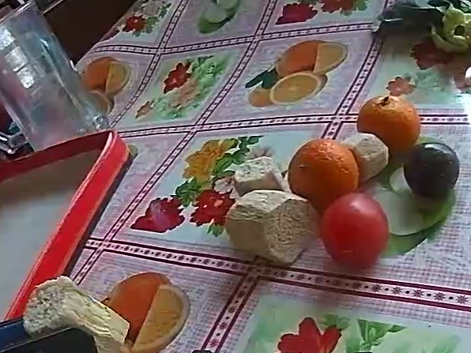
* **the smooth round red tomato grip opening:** 0.03 m
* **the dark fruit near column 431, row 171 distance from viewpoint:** 0.22 m
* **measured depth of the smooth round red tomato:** 0.20 m
